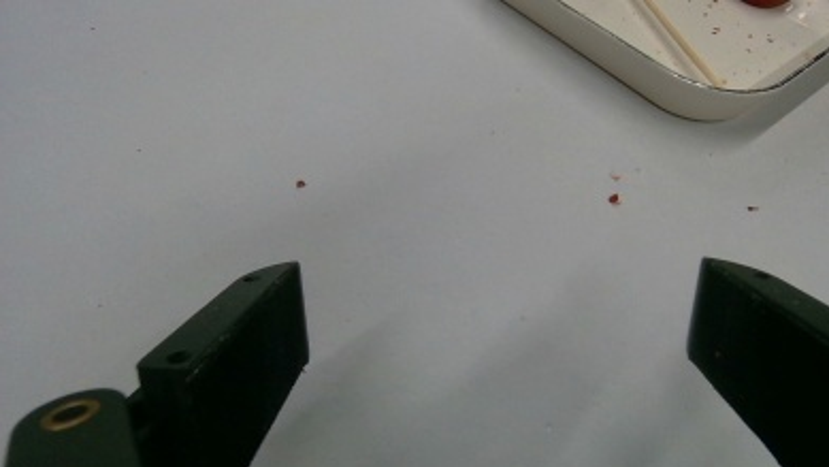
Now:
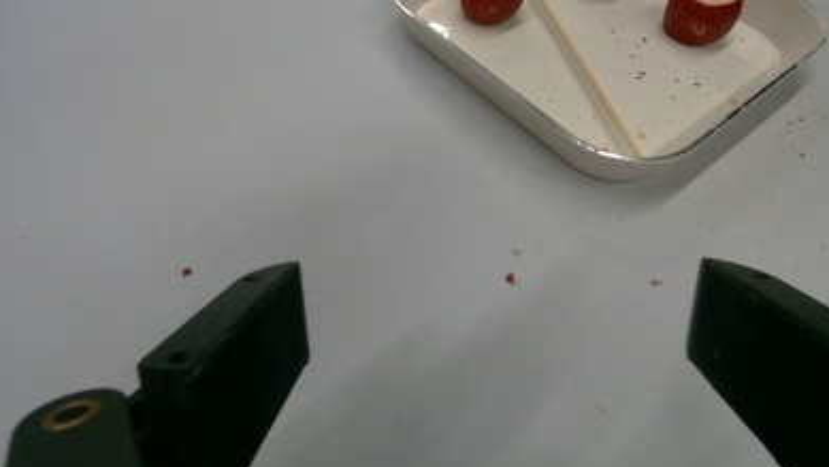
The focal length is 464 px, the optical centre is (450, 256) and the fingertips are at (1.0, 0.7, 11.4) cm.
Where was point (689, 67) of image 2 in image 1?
[760, 25]
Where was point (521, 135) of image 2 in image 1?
[605, 79]
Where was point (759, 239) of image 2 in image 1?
out of view
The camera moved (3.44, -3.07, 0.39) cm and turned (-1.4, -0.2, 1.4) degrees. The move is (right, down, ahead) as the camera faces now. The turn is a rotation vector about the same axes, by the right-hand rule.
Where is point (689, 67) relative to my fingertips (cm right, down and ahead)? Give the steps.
In image 1: (760, 25)
Lens distortion: small
Without the rotation = (760, 25) rotated by (1.4, 0.2, -1.4) degrees = (760, 2)
Parallax in x = 760 - 689 = 71 px
Pixels from centre = 760 - 450 = 310 px
Depth = (focal length * move right - pixels from centre * move ahead) / parallax = (464 * 3.44 - 310 * 0.39) / 71 = (1596.16 - 120.9) / 71 = 1475.26 / 71 = 20.8 cm
Right of the camera ≈ 10.8 cm
Down from the camera ≈ -8.6 cm
Offset = (right, down, depth) - fingertips = (10.8, -8.6, 20.8) - (1.0, 0.7, 11.4) = (9.8, -9.3, 9.4) cm
Is that point where the fingertips would close? no
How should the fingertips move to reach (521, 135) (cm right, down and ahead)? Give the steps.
In image 1: (605, 79)
Lens distortion: small
Without the rotation = (605, 79) rotated by (1.4, 0.2, -1.4) degrees = (604, 62)
Parallax in x = 604 - 521 = 83 px
Pixels from centre = 604 - 450 = 154 px
Depth = (focal length * move right - pixels from centre * move ahead) / parallax = (464 * 3.44 - 154 * 0.39) / 83 = (1596.16 - 60.06) / 83 = 1536.1 / 83 = 18.5 cm
Right of the camera = (x - centre x) * depth / focal length = (521 - 450) * 18.5 / 464 = 2.8 cm
Down from the camera = (y - centre y) * depth / focal length = (135 - 256) * 18.5 / 464 = -4.8 cm
Offset = (right, down, depth) - fingertips = (2.8, -4.8, 18.5) - (1.0, 0.7, 11.4) = (1.8, -5.5, 7.1) cm
Is that point where the fingertips would close? no
